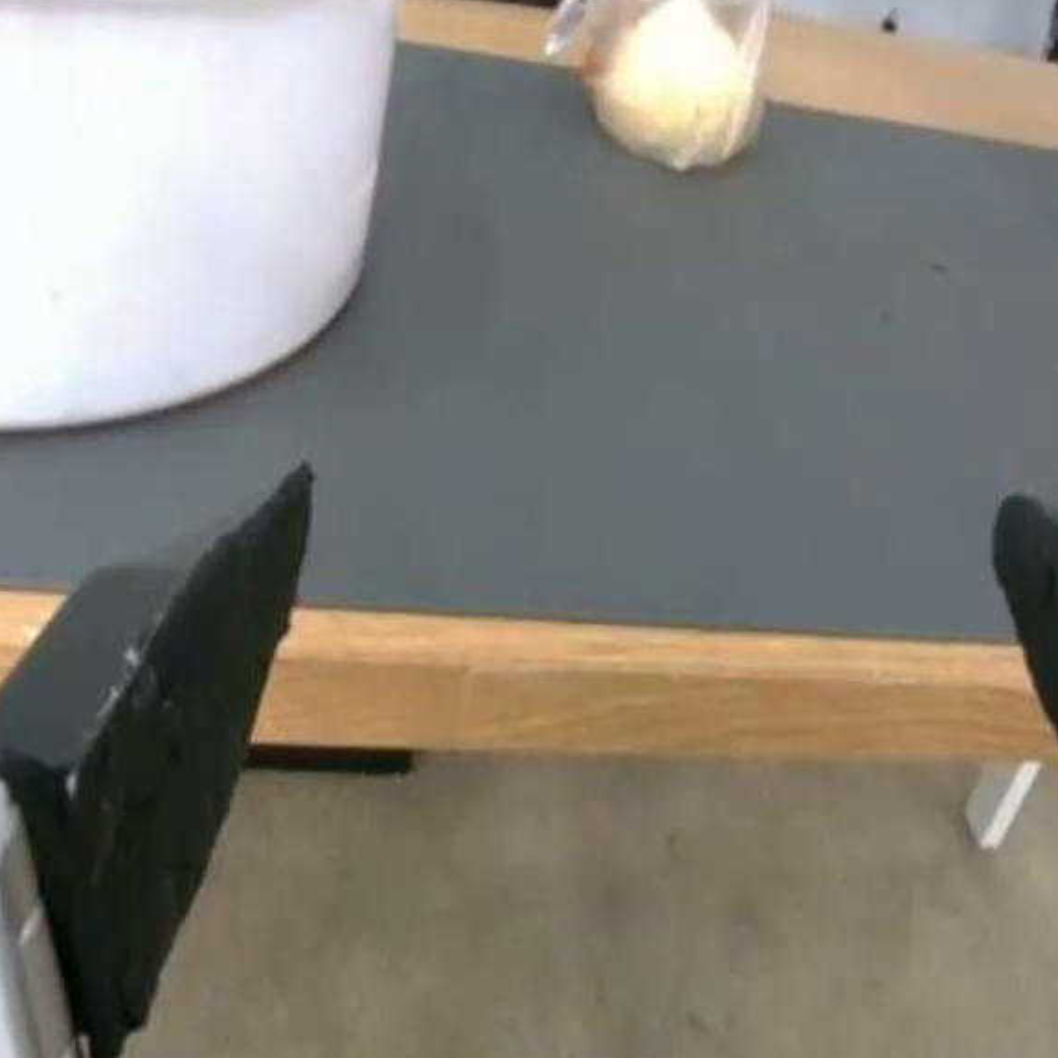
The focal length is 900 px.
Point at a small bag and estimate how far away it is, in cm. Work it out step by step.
Position in the image: (671, 4)
Edges: (563, 0), (766, 19)
Apparent span = √((766 − 563)² + (19 − 0)²) = 204 px
Real span ≈ 10.0 cm
Depth = focal length × real span / apparent span = 900 × 10.0 / 204 = 44.1 cm
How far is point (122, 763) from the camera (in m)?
0.082
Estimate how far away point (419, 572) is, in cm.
22.9
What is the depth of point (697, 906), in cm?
112.9
